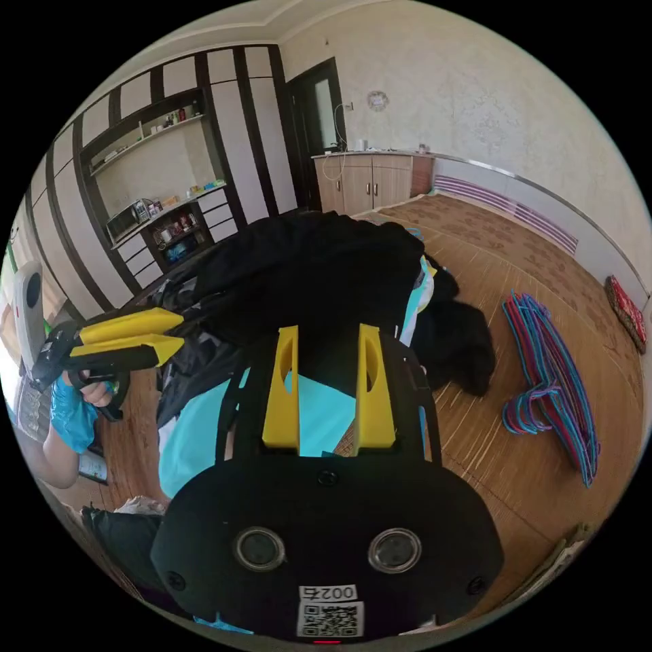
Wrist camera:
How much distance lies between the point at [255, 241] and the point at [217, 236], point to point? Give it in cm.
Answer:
277.9 centimeters
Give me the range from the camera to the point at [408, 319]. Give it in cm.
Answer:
33.0 centimeters
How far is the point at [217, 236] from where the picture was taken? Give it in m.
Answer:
2.545 meters
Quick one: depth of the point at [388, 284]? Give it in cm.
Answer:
32.5 centimeters
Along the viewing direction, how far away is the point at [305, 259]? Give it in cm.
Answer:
46.3 centimeters
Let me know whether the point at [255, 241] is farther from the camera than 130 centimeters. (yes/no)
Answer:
no
